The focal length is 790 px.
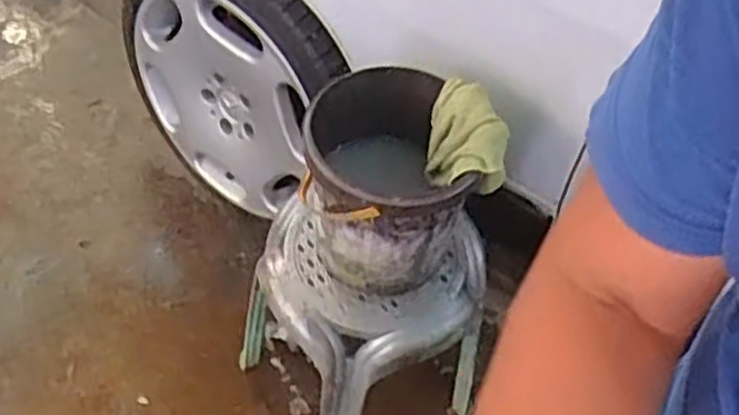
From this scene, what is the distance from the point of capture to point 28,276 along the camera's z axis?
4.993ft

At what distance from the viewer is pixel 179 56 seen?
1.488m

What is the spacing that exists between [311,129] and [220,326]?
0.622 m

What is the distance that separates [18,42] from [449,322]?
1341 mm

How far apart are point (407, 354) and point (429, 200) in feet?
0.801

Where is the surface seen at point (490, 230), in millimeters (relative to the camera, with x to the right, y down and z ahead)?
(196, 38, 1274)

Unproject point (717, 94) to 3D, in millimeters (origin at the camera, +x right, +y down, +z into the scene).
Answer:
(126, -41, 285)

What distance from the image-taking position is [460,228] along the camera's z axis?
3.705 ft

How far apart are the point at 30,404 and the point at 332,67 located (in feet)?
2.674

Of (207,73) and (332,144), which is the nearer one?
(332,144)

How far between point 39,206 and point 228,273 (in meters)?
0.468

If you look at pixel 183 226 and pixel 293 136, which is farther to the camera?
pixel 183 226

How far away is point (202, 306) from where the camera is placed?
1.493 metres

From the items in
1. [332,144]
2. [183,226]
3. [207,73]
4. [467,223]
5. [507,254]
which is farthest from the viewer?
[183,226]

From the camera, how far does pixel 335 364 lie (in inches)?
42.74

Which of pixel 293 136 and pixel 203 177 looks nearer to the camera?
pixel 293 136

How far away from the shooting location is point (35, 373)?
4.761 ft

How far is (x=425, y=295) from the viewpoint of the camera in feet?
3.593

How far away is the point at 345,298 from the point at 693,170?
78.6cm

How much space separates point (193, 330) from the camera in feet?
4.823

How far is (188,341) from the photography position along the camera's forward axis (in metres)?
1.461

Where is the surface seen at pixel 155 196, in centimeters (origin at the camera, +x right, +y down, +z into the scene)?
(-44.5, -2.3, 162.9)

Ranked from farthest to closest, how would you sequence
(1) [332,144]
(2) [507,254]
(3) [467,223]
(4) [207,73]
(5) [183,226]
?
1. (5) [183,226]
2. (4) [207,73]
3. (2) [507,254]
4. (3) [467,223]
5. (1) [332,144]
